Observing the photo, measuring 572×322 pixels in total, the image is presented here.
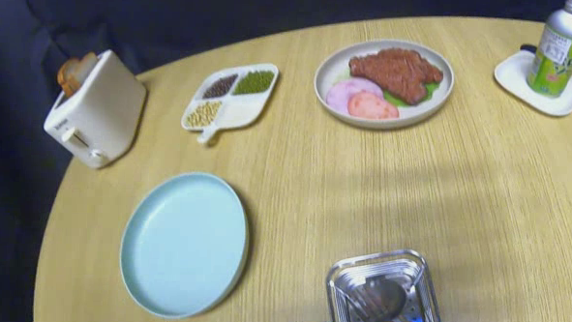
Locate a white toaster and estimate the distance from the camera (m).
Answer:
[95,109], 0.494 m

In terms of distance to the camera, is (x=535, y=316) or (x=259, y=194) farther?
(x=259, y=194)

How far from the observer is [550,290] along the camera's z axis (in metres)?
0.213

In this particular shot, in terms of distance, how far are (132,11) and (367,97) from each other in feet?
2.449

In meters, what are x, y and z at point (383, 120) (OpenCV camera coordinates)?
(0.120, -0.061, 0.383)

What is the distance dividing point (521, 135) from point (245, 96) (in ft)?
1.407

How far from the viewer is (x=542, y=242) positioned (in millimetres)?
246

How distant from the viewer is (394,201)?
33.8cm

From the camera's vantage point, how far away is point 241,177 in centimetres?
43.5

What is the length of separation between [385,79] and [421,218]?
9.23 inches

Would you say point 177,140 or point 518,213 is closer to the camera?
point 518,213

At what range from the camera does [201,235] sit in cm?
38.9

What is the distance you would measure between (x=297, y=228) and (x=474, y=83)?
35.4cm

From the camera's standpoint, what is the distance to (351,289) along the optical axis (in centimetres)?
26.6

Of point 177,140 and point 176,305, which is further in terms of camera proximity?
point 177,140

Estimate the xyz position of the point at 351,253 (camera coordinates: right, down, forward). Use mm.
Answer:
(68, 113, 318)

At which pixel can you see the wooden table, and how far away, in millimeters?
[524,228], 263 millimeters

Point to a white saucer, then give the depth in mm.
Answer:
[517, 77], 384 mm

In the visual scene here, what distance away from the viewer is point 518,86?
1.228 ft

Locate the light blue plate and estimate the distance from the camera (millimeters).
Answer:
(184, 244), 391 millimeters

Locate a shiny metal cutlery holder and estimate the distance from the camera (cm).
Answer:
(382,308), 25.2 cm

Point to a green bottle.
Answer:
(561, 46)

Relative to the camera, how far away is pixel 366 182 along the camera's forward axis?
14.35 inches
